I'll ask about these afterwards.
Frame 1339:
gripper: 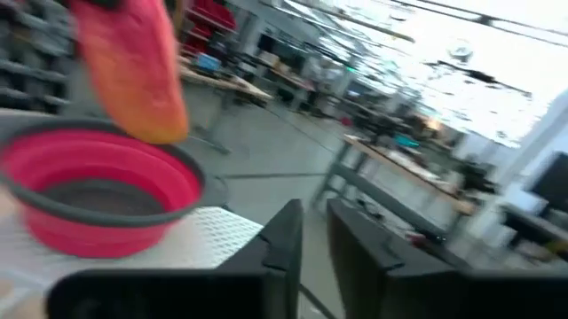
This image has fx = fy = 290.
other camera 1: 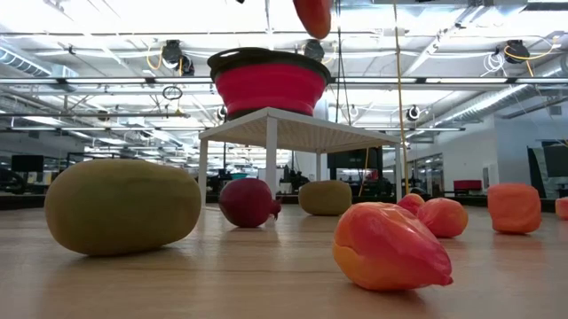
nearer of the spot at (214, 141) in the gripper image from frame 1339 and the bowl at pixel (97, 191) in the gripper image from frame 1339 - the bowl at pixel (97, 191) in the gripper image from frame 1339
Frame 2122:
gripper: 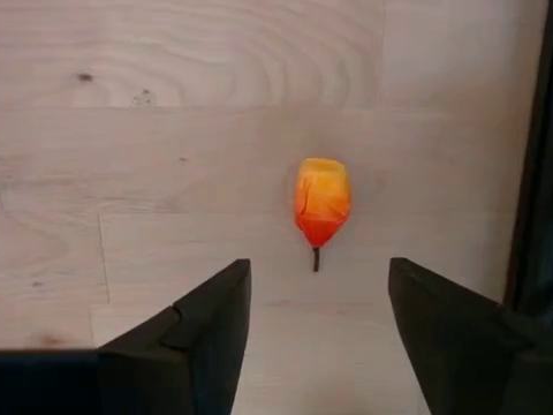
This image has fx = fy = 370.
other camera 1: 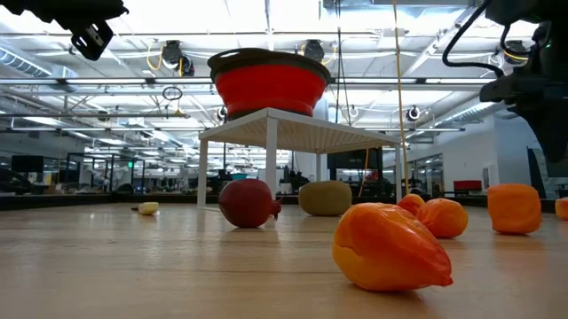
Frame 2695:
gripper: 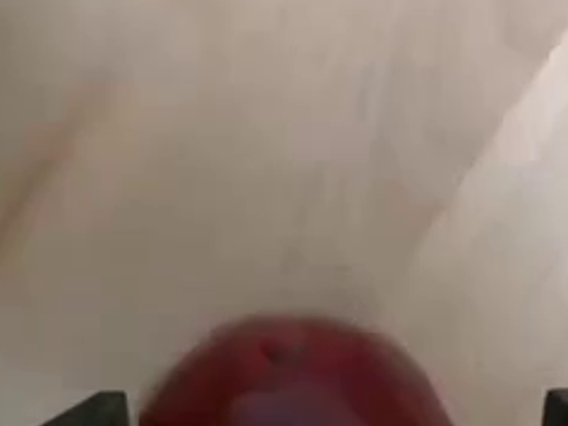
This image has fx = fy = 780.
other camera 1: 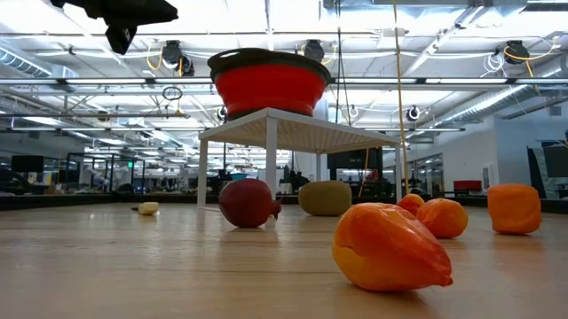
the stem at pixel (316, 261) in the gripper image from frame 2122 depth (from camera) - 17.0 cm
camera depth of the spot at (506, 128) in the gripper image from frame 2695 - 12.6 cm
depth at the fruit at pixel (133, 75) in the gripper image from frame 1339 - 18.4 cm
